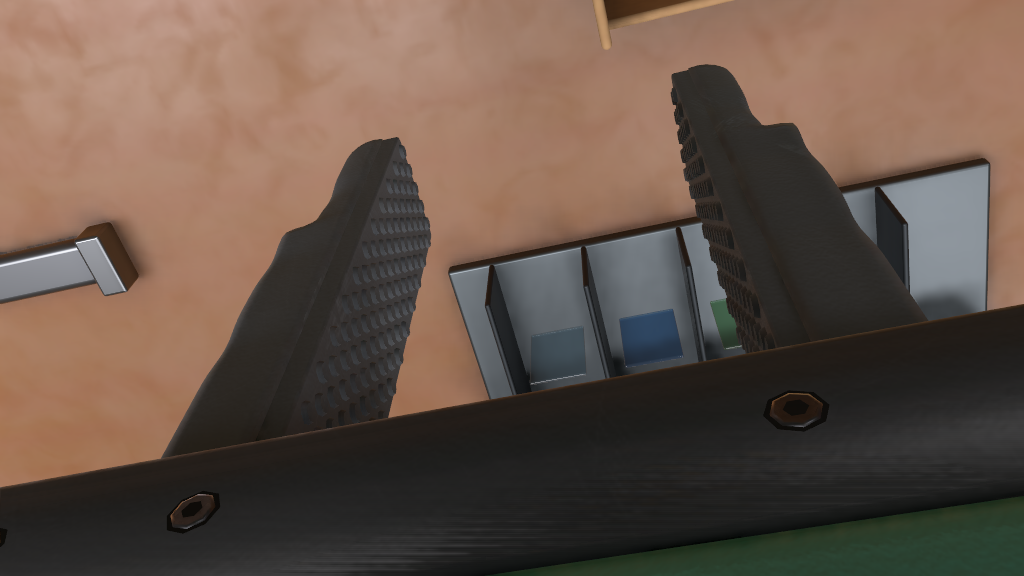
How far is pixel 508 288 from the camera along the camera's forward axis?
18.98 inches

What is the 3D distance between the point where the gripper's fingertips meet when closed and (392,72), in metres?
0.27

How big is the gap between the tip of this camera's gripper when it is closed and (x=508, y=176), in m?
0.28

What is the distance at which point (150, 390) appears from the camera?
0.54 meters

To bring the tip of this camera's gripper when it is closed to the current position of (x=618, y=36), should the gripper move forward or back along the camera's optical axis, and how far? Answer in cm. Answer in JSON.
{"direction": "forward", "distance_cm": 23.5}

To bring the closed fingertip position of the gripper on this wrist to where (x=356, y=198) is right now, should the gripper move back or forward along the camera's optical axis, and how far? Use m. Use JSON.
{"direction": "back", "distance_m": 0.027}

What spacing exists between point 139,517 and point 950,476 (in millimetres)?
64

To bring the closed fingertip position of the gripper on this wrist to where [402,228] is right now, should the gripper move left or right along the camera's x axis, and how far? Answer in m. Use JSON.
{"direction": "left", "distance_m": 0.028}

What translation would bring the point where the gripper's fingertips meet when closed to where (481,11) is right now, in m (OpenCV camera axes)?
(-0.021, -0.103, 0.231)

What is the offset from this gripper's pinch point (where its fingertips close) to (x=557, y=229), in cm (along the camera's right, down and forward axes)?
(1.7, -0.4, 28.8)

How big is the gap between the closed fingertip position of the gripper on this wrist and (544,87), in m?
0.26

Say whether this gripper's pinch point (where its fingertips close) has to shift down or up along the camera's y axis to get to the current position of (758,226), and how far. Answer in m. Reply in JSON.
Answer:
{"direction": "down", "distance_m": 0.019}

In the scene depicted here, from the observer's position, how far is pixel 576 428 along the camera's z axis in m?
0.07

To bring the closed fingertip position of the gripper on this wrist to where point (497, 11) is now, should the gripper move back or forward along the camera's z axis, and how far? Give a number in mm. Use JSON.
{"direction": "forward", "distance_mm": 231}

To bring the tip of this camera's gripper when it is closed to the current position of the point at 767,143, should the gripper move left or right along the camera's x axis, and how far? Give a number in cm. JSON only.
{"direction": "right", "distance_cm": 3.2}

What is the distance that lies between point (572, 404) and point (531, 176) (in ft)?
1.27

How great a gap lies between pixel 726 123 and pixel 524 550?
99 millimetres

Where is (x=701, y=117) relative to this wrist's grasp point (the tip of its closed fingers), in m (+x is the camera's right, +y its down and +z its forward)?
(0.025, -0.002, -0.033)

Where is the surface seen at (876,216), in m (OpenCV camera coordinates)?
(0.185, -0.036, 0.450)

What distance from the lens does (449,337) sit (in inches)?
20.06
